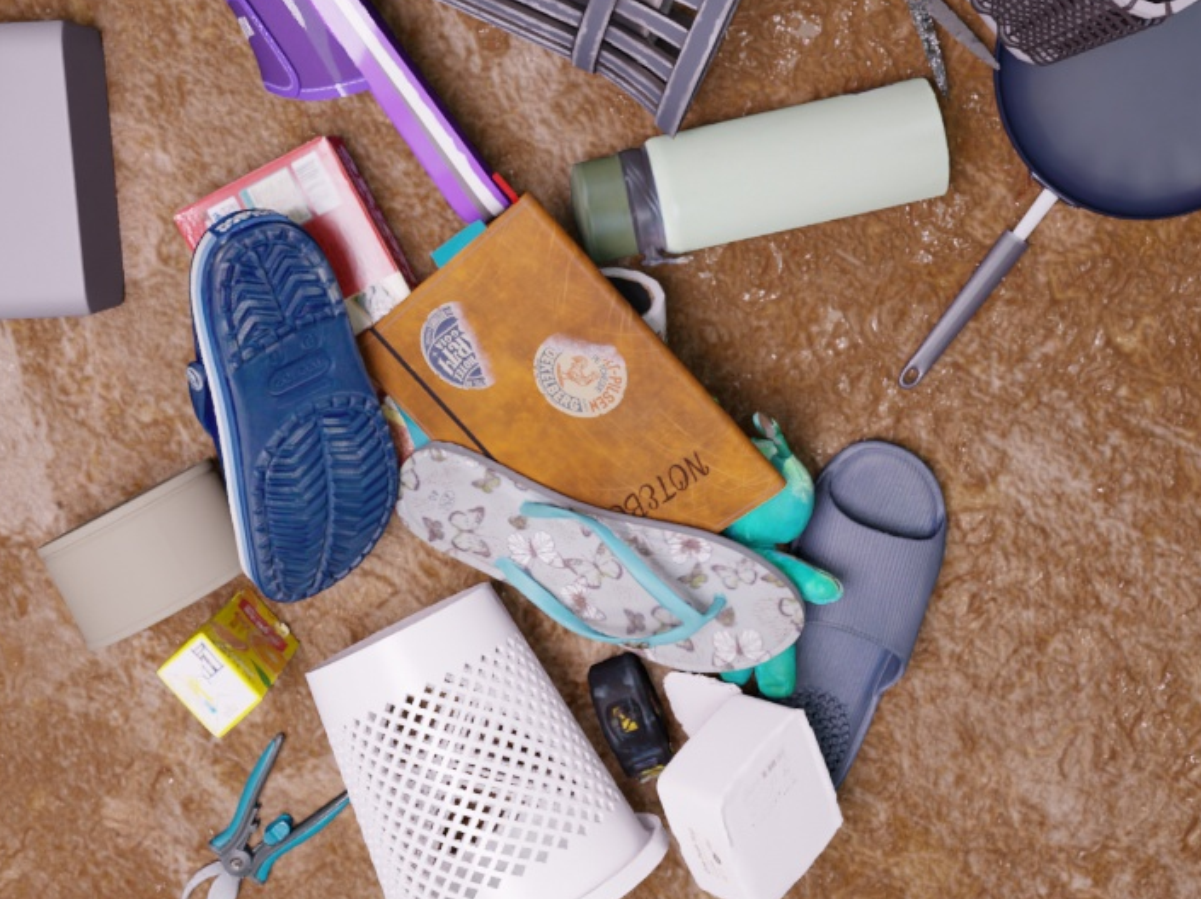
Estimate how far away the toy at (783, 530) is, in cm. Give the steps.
Edge pixels: (776, 420), (774, 697)
Actual size across the view ≈ 17.7 cm
Size in the image = √((776 − 774)² + (697 − 420)²) = 277 px
Focal length ≈ 1560 px
Depth = focal length × actual size / size in the image = 1560 × 17.7 / 277 = 99.7 cm
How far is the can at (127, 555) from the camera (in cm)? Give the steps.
Edge pixels: (63, 601), (229, 513)
Actual size across the view ≈ 12.2 cm
Size in the image = √((229 − 63)² + (601 − 513)²) = 188 px
Depth = focal length × actual size / size in the image = 1560 × 12.2 / 188 = 101.2 cm
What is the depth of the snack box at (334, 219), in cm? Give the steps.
Edge pixels: (267, 162), (360, 331)
Actual size across the view ≈ 12.6 cm
Size in the image = √((360 − 267)² + (331 − 162)²) = 193 px
Depth = focal length × actual size / size in the image = 1560 × 12.6 / 193 = 101.8 cm
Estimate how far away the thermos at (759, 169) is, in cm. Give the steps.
Edge pixels: (575, 217), (945, 131)
Actual size across the view ≈ 24.0 cm
Size in the image = √((945 − 575)² + (217 − 131)²) = 380 px
Depth = focal length × actual size / size in the image = 1560 × 24.0 / 380 = 98.5 cm
